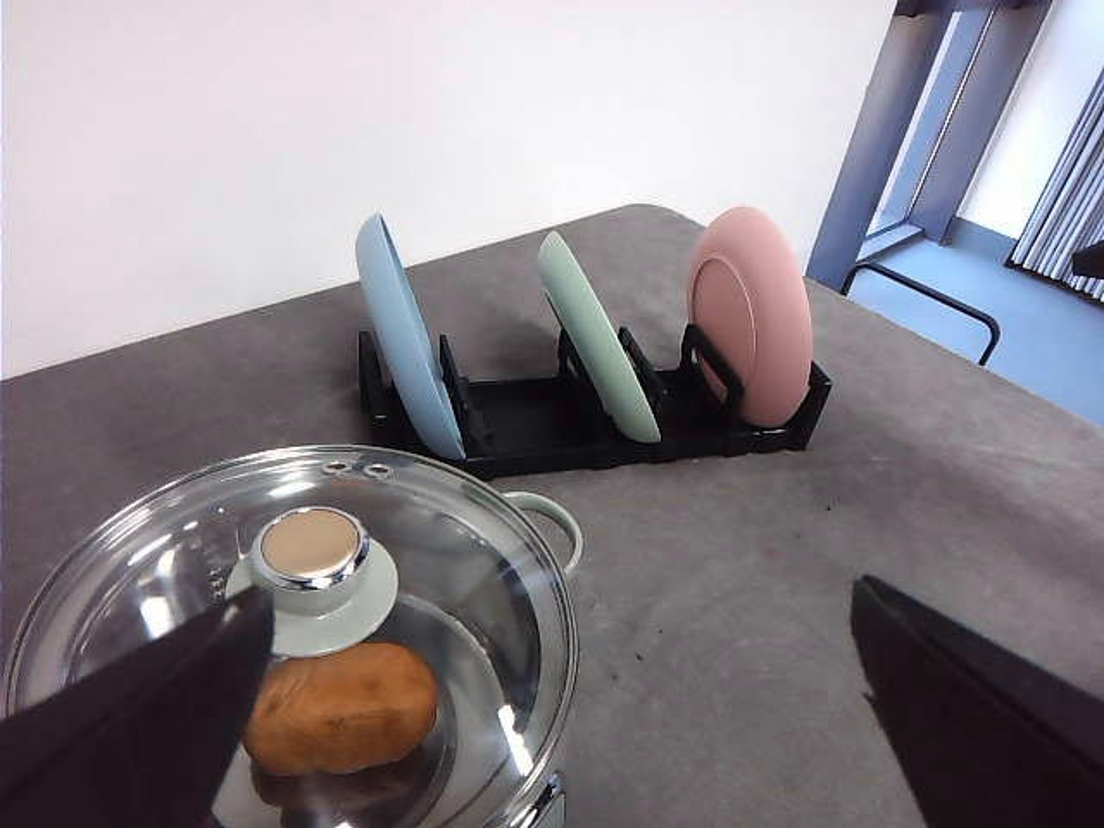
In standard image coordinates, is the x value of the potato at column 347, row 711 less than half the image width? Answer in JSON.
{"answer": "yes"}
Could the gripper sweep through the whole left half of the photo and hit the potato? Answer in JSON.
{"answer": "yes"}
